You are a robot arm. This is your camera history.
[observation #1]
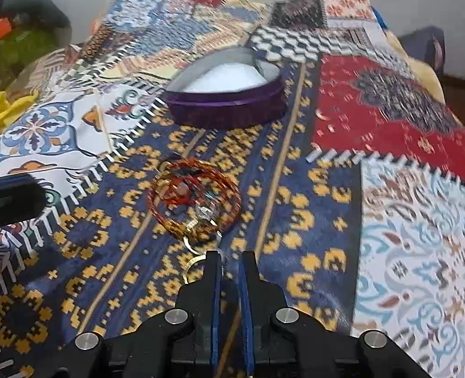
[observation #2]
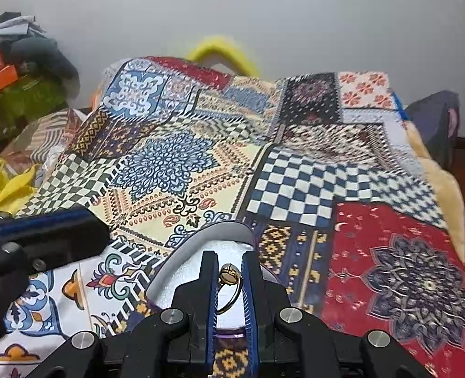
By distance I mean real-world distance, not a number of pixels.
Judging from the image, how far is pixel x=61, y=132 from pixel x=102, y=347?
1.064m

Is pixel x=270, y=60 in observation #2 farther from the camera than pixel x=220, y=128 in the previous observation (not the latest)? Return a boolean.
true

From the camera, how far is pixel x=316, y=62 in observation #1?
0.283m

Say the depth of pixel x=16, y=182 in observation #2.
0.536m

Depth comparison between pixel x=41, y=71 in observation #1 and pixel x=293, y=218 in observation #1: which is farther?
pixel x=41, y=71 in observation #1

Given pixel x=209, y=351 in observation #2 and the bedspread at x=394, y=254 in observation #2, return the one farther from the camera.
the bedspread at x=394, y=254 in observation #2

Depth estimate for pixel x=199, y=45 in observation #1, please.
0.325m

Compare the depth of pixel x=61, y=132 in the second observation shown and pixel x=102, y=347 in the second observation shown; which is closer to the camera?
pixel x=102, y=347 in the second observation shown

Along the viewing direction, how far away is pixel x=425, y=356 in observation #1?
0.091m

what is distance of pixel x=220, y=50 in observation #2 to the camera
1.255m

